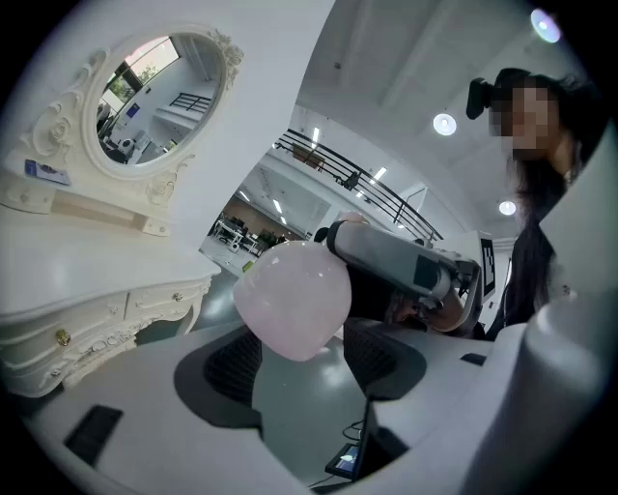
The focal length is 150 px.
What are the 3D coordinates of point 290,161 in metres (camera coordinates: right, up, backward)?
(-0.379, 1.949, -3.055)

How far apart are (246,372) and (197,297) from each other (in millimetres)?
732

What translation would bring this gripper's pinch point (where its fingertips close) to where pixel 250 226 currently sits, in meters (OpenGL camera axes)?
(-2.336, 0.890, -5.681)

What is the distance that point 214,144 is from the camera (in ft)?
2.015

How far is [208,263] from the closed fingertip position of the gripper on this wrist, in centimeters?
74.9

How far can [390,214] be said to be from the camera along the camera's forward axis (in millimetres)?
3592

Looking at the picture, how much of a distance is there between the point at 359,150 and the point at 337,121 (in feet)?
4.161

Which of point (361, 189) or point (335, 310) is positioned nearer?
point (335, 310)

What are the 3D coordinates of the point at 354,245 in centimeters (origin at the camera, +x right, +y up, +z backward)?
(2.8, 0.1, -8.3)

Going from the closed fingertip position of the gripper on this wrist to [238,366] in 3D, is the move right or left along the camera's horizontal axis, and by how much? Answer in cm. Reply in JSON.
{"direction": "left", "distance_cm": 4.5}

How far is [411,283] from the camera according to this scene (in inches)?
3.06

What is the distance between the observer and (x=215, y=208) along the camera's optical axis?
1.015 m

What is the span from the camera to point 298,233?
18.545 feet

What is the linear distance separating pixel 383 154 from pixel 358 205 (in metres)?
2.613

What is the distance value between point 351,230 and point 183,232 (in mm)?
1096

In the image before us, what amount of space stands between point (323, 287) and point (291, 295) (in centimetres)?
1.8

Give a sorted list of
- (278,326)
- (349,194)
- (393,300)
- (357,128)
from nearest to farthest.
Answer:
(278,326) < (393,300) < (349,194) < (357,128)

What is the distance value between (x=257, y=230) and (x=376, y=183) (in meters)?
4.660

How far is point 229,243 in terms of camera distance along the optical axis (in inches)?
217.01

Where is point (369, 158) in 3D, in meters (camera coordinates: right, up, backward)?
(2.188, 3.108, -4.408)

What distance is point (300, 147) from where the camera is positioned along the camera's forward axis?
3283 mm

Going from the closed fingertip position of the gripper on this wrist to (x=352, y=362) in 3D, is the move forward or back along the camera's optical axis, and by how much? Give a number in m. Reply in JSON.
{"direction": "back", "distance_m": 0.031}

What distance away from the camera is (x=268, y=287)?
7.3 cm

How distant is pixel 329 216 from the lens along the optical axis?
9.825ft

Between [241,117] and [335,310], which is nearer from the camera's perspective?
[335,310]

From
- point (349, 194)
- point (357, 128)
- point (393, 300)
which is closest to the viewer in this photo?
point (393, 300)

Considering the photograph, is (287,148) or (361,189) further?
(361,189)
